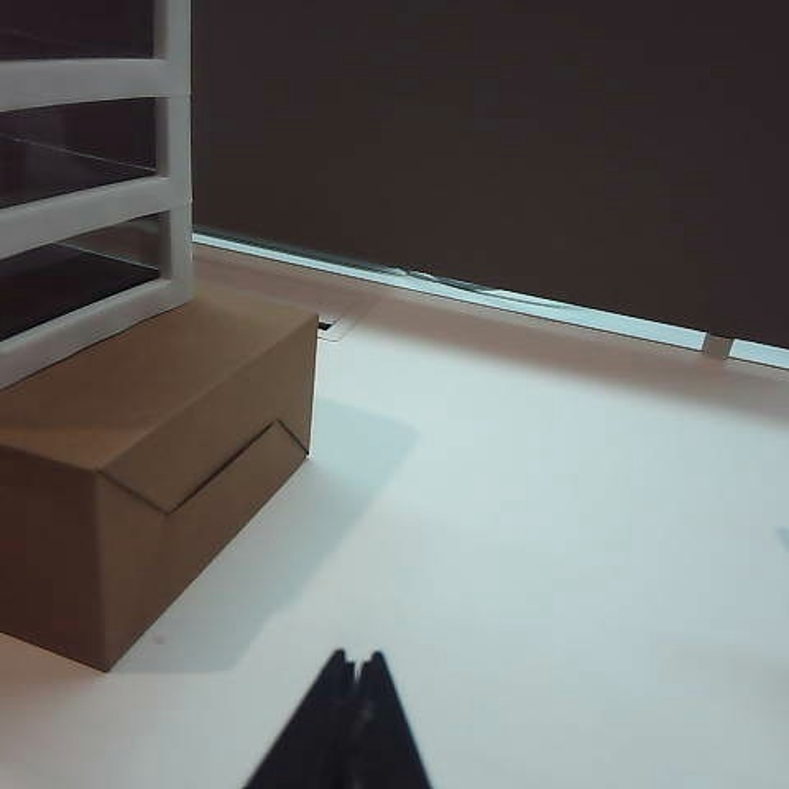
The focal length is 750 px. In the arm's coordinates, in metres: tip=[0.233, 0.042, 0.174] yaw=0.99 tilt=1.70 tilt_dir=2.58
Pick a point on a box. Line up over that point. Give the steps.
Box: at (110, 477)
Where the gripper would land: below the image
Error right in the image ≈ -0.093 m
Error up in the image ≈ 0.148 m
Image right, in the arm's axes = (cos(yaw), sin(yaw)) = (cos(0.99), sin(0.99)) = (0.549, 0.836)
Image up, in the arm's axes = (-sin(yaw), cos(yaw)) = (-0.836, 0.549)
Move = error right · image right + error up · image up = -0.093 · (0.549, 0.836) + 0.148 · (-0.836, 0.549) = (-0.175, 0.004) m
New position = tip + move = (0.233, 0.042) + (-0.175, 0.004) = (0.058, 0.046) m
Length of the move = √((-0.175)² + 0.004²) = 0.175 m
Lined up to begin with (within 0.02 m)? 0.175 ≥ 0.02, so no
